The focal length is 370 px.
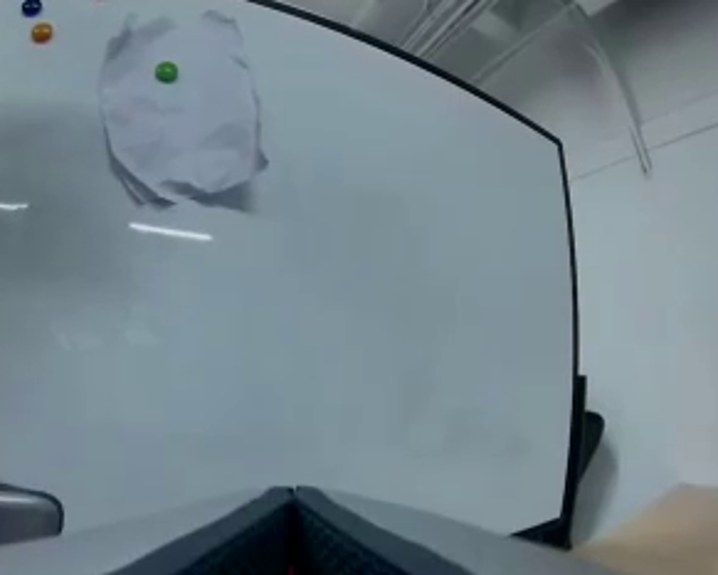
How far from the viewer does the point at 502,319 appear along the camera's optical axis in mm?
680

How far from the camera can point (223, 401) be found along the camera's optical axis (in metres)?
0.414

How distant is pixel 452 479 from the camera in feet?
1.885

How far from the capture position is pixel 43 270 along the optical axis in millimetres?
331

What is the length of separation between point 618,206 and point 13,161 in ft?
6.772

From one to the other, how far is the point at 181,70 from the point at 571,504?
3.616 ft

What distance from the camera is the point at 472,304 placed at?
64.5cm

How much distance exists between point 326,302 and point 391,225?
16.7cm

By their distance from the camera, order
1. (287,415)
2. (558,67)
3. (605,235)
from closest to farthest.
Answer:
1. (287,415)
2. (605,235)
3. (558,67)

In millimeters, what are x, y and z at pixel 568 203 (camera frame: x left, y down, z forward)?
(-513, -205, 872)

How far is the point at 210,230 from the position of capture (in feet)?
1.442

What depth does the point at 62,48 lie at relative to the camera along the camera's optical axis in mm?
365

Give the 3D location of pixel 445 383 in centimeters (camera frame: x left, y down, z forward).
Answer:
(-14.0, 15.2, 59.0)

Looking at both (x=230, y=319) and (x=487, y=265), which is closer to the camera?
(x=230, y=319)

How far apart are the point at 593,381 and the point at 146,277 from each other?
180.0 cm

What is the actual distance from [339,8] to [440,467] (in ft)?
7.228

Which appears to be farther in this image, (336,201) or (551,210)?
(551,210)

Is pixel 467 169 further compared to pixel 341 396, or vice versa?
pixel 467 169

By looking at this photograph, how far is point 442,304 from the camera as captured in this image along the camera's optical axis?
609 millimetres

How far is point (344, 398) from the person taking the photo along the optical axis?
496mm

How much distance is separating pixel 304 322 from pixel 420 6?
225.2 cm

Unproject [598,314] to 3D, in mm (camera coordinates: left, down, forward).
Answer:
(-1093, 111, 1605)

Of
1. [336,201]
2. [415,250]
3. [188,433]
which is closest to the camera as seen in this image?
[188,433]
